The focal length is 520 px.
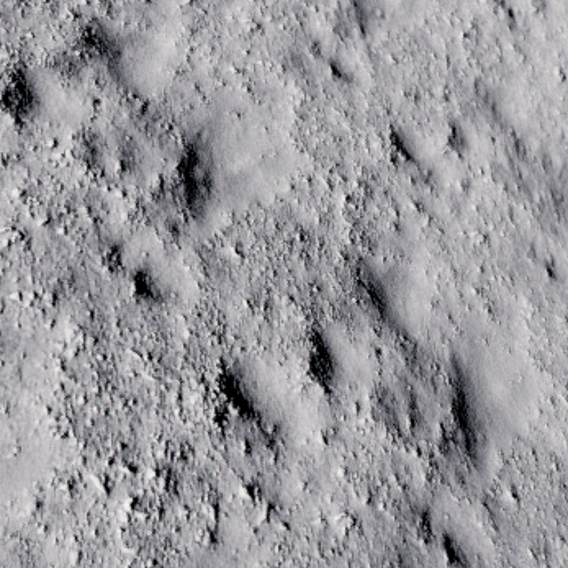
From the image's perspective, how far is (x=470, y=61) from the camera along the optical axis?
8444mm

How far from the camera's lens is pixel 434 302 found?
263 inches

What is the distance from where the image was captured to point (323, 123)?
21.9 ft

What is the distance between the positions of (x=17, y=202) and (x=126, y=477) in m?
2.65

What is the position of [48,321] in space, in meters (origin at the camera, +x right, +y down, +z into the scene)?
(-2.09, 0.33, 4.42)

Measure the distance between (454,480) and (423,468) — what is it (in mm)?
420

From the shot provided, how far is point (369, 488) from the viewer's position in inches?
215

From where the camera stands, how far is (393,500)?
18.2 feet

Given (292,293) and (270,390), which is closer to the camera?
(270,390)

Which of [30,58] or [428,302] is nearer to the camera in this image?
[30,58]

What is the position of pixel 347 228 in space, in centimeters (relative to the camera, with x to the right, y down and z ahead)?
(73, -69, 639)

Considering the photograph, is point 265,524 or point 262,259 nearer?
point 265,524

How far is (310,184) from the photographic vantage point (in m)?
6.31

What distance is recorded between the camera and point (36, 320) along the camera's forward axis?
14.4 feet

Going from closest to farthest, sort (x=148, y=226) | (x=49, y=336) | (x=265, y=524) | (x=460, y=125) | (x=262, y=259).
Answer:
(x=49, y=336) → (x=265, y=524) → (x=148, y=226) → (x=262, y=259) → (x=460, y=125)

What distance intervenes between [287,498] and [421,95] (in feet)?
18.9

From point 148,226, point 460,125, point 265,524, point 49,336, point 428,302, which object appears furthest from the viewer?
point 460,125

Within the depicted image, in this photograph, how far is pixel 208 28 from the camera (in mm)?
6240

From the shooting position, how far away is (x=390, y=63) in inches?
299

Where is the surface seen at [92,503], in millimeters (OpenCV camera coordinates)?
(-1572, 1770, 4199)

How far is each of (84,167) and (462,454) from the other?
510 cm

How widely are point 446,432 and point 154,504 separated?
335 cm

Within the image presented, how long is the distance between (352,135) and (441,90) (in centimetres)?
200
